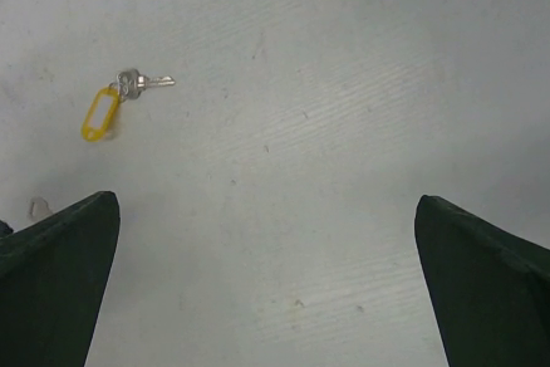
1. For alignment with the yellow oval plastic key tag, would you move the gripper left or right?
left
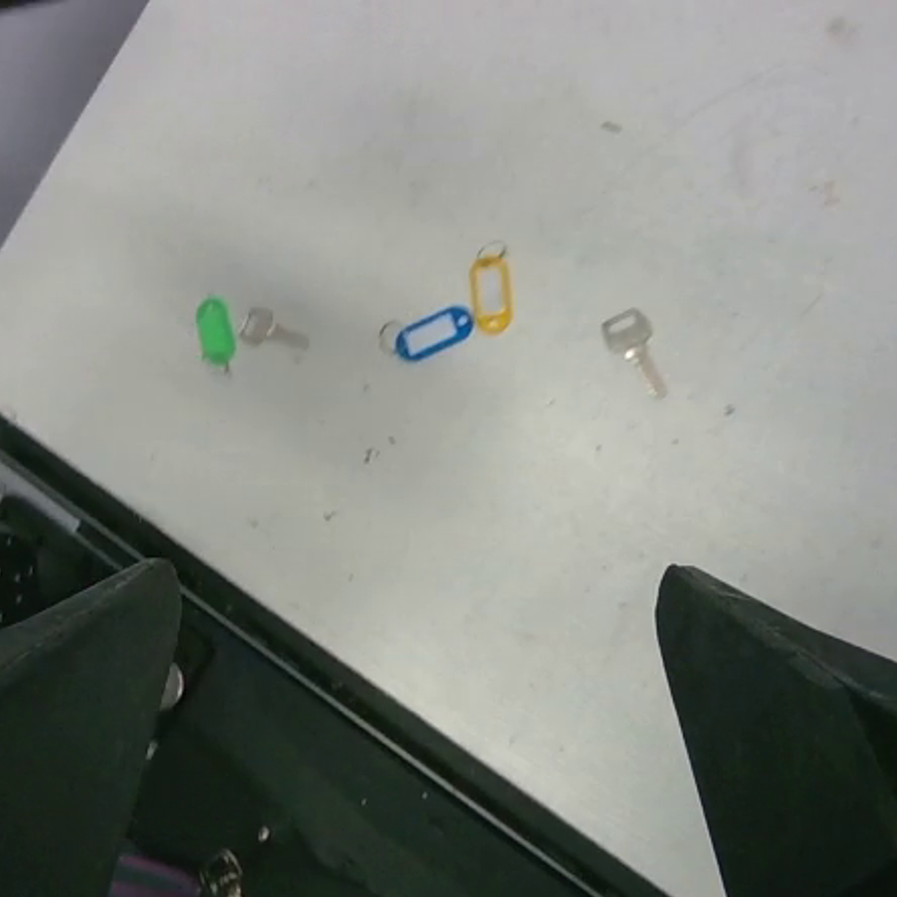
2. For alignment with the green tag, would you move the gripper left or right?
left
